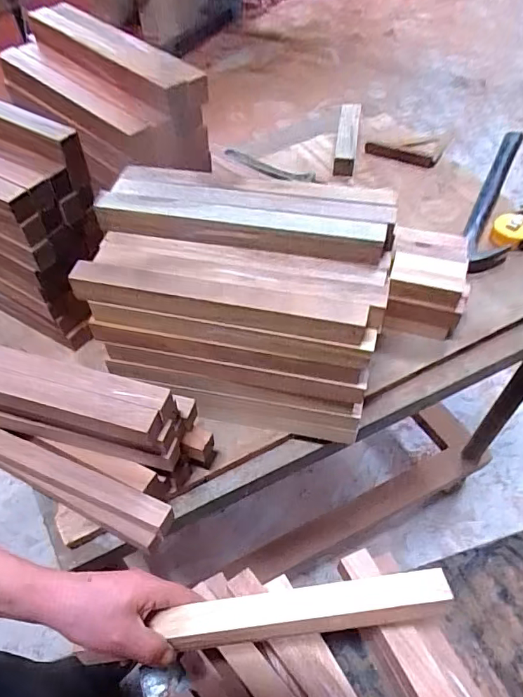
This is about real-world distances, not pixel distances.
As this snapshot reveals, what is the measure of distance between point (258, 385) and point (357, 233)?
0.650 ft

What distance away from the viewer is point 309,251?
0.57 meters

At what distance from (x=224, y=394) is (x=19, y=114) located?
43.3 centimetres

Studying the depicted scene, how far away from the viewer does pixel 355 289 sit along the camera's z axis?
0.54 metres

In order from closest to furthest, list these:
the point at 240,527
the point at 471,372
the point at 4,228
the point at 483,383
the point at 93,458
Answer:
the point at 93,458 < the point at 4,228 < the point at 471,372 < the point at 240,527 < the point at 483,383

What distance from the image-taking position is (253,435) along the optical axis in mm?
662

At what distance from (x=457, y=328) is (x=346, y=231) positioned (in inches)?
12.10

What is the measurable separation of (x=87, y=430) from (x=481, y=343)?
602mm

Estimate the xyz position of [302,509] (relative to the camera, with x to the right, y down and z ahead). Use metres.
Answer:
(0.121, 0.513, 1.410)

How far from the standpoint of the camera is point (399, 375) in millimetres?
736

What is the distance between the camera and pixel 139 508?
0.51 meters

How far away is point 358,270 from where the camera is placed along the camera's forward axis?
0.56 meters

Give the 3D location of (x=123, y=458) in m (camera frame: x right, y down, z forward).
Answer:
(-0.168, 0.138, 0.551)

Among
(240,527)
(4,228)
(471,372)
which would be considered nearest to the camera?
(4,228)

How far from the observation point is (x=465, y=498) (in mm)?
1351

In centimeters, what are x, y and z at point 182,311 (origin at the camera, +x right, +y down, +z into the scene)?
(-9.0, -2.8, 55.1)

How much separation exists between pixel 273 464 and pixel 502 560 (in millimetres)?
304

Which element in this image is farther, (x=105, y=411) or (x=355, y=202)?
(x=355, y=202)

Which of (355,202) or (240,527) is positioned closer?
(355,202)

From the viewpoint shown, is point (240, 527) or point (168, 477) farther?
point (240, 527)

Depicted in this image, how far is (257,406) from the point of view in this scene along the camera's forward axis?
2.085ft

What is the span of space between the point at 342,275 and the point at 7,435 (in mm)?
448

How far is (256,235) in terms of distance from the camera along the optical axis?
1.893 feet
